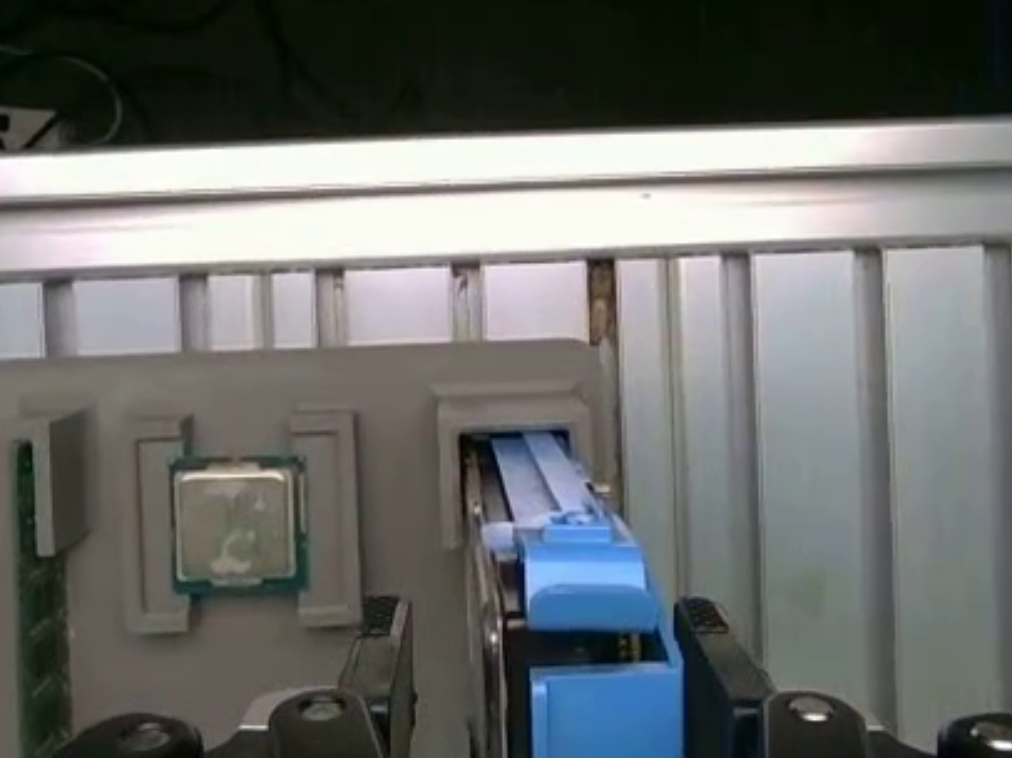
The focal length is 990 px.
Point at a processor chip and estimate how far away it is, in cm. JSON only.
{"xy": [237, 523], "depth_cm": 26.6}
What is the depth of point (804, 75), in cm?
111.3
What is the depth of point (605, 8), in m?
1.106
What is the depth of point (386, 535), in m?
0.278
